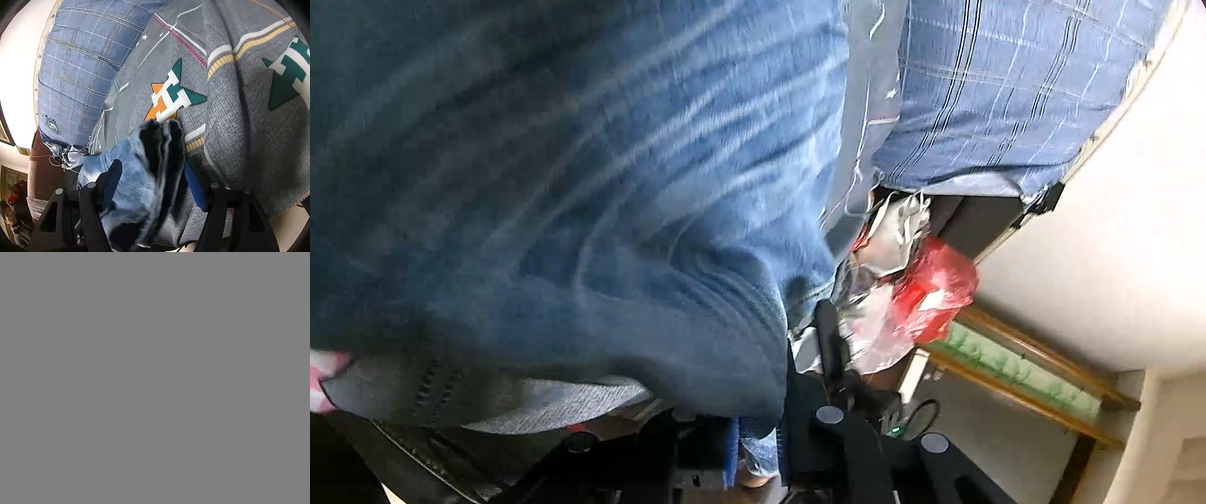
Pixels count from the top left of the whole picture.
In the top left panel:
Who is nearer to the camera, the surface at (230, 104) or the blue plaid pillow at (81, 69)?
The surface at (230, 104).
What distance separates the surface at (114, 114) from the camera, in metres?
~0.303 m.
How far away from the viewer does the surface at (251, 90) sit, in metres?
~0.069 m.
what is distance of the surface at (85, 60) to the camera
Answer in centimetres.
~33.7 cm.
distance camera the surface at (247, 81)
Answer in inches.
~2.8 in.
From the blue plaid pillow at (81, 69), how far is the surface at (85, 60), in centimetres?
~4.8 cm.
